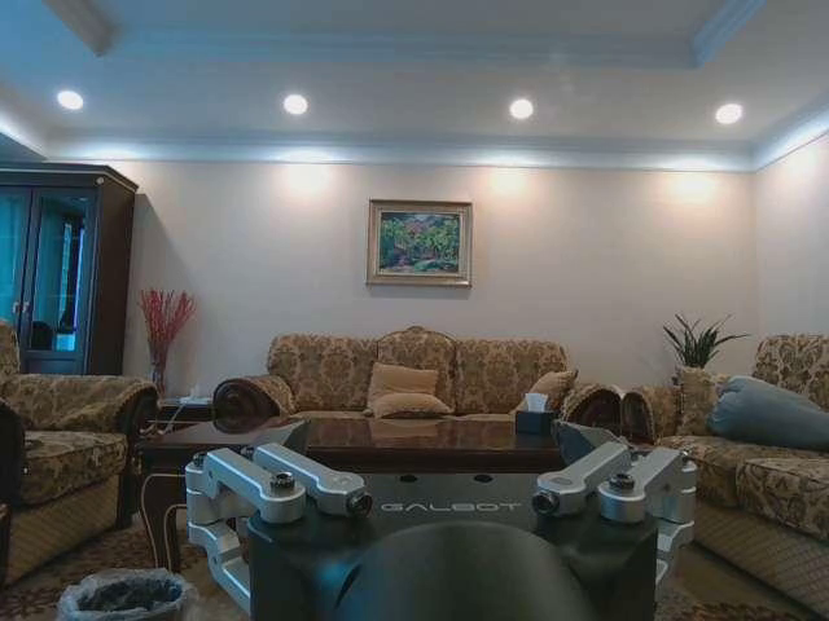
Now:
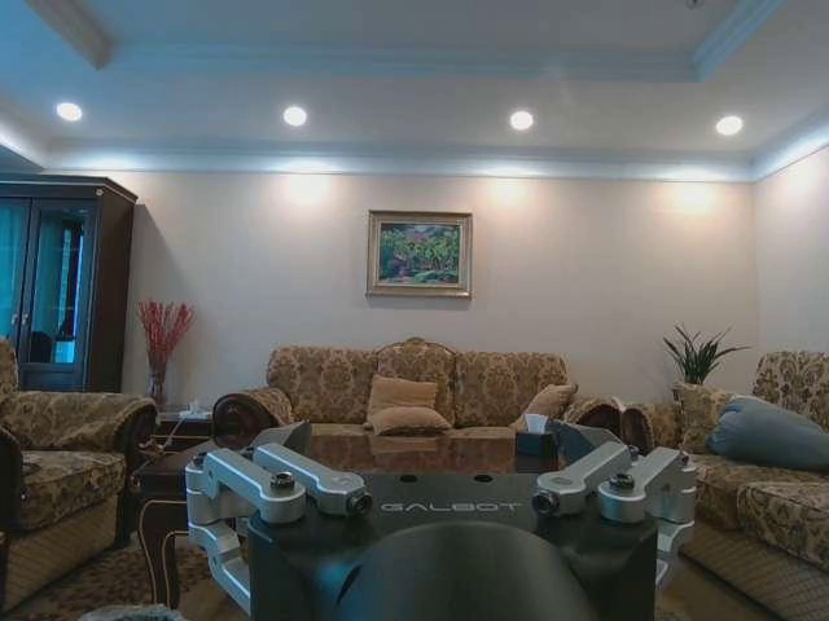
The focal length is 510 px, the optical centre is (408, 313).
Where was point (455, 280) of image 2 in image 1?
[455, 269]
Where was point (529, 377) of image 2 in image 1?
[529, 364]
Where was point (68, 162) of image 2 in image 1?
[68, 151]
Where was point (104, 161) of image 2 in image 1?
[104, 150]
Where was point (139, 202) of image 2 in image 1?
[139, 191]
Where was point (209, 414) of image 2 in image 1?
[209, 400]
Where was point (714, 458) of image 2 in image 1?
[713, 439]
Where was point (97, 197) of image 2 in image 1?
[98, 185]
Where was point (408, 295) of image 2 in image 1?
[408, 284]
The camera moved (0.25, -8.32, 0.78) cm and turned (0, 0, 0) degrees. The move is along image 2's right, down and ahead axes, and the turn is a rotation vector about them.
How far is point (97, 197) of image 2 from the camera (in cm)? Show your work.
Same point in image 1: (98, 185)
Lens distortion: small
Corrected for the turn = (98, 185) rotated by (0, 0, 0) degrees = (98, 185)
Disparity in y = 185 - 197 = -12 px
Pixels from centre = 185 - 313 = -128 px
Depth = (focal length × move down - pixels from centre × move ahead) / disparity = (510 × (-8.32) - (-128) × 0.78) / (-12) = (-4243.2 - (-99.84)) / (-12) = -4143.36 / (-12) = 345.3 cm
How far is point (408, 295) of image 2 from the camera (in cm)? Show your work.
Same point in image 1: (408, 284)
Lens distortion: small
Corrected for the turn = (408, 284) rotated by (0, 0, 0) degrees = (408, 284)
Disparity in y = 284 - 295 = -11 px
Pixels from centre = 284 - 313 = -29 px
Depth = (focal length × move down - pixels from centre × move ahead) / disparity = (510 × (-8.32) - (-29) × 0.78) / (-11) = (-4243.2 - (-22.62)) / (-11) = -4220.58 / (-11) = 383.7 cm
